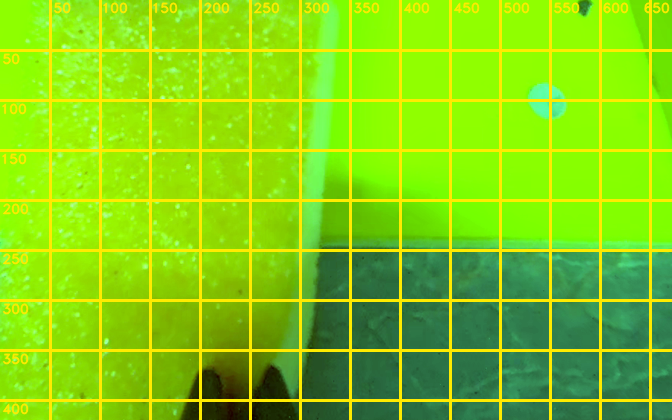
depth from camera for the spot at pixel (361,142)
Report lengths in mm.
roughly 141mm

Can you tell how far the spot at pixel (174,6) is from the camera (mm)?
roughly 106mm

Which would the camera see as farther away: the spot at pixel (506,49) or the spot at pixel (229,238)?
the spot at pixel (506,49)

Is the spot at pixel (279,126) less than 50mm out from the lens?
no

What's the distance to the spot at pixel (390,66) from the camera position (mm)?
roughly 147mm

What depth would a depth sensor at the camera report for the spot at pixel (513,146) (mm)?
roughly 148mm

